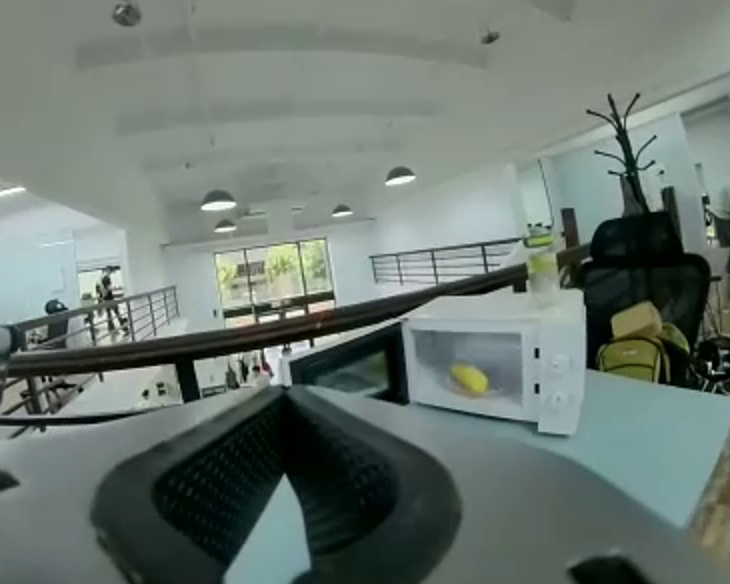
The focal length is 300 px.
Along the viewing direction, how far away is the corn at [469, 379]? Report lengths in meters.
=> 0.788 meters.
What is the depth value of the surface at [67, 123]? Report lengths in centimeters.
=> 218.4 centimeters.
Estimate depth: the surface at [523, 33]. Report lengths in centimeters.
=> 294.1 centimeters.
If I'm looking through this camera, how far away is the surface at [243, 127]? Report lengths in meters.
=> 3.872 meters.
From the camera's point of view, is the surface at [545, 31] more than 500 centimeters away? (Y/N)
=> N.
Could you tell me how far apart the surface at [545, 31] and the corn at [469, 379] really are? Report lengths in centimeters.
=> 455.5 centimeters.
